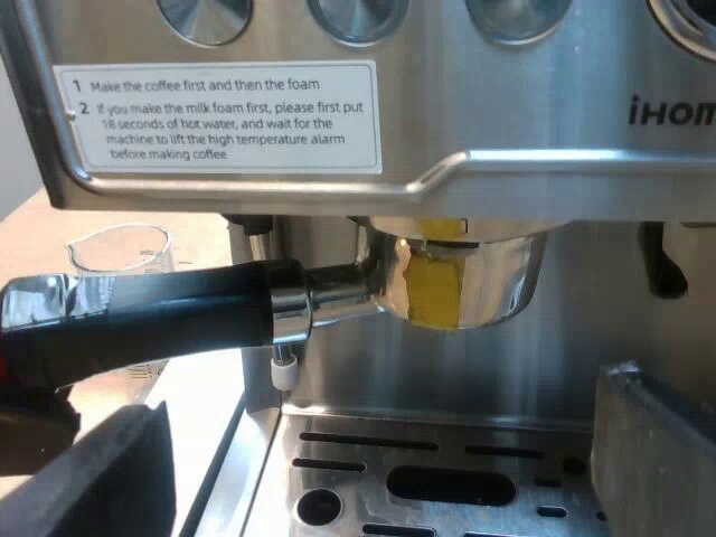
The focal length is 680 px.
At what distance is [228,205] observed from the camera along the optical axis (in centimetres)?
16.4

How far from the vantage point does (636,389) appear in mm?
97

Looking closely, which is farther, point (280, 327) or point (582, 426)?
point (582, 426)

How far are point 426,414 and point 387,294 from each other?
13.2 cm

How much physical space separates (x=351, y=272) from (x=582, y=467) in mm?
155

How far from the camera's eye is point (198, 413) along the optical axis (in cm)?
35.1

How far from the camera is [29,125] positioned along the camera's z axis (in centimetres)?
15.8

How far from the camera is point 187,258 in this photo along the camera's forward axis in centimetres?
58.3

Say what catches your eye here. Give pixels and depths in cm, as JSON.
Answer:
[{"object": "machine", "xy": [537, 169], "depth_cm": 14.7}]

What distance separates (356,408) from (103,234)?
0.603ft

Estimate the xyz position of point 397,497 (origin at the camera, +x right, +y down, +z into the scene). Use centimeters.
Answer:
(1.3, 9.3, 29.5)

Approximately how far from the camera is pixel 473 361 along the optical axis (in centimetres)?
31.5

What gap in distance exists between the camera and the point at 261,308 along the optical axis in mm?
213

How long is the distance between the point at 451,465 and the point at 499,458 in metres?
0.023

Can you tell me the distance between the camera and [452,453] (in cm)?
31.4

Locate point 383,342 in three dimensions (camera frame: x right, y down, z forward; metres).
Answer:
(0.007, 0.029, 0.315)

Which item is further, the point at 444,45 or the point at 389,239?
the point at 389,239

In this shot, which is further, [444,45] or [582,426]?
[582,426]
